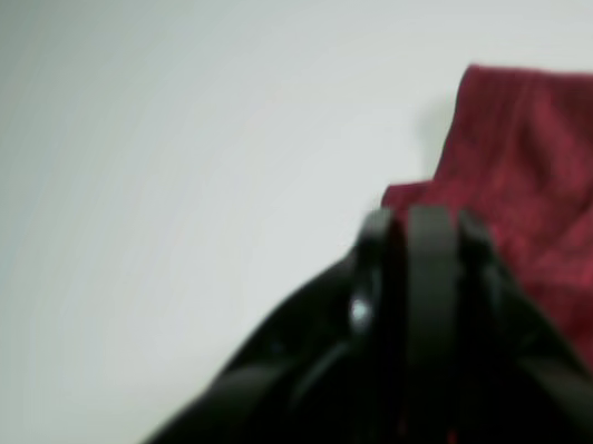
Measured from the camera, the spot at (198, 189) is 25.0 cm away.
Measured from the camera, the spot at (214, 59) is 28.0 cm away.
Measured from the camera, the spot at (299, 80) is 25.1 cm away.
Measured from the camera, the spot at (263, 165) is 24.1 cm away.
